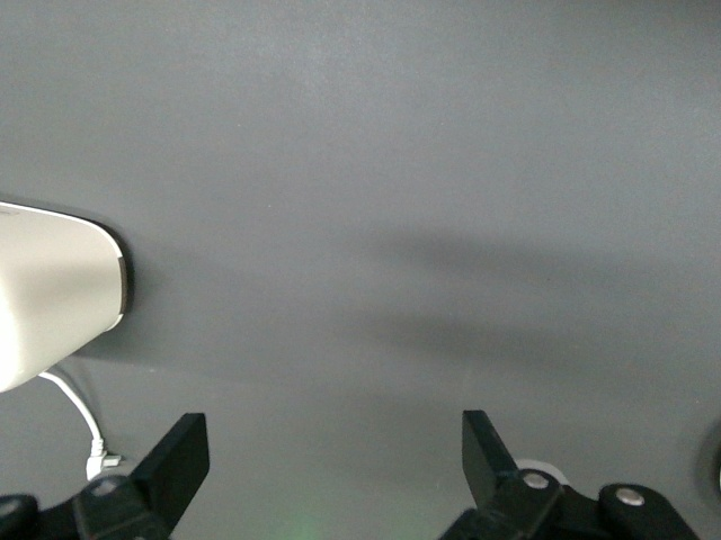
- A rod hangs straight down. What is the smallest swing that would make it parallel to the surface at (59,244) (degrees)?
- 1°
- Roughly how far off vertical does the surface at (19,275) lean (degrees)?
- 4°
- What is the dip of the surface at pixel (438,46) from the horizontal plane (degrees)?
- 0°
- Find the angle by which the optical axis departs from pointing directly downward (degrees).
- 19°
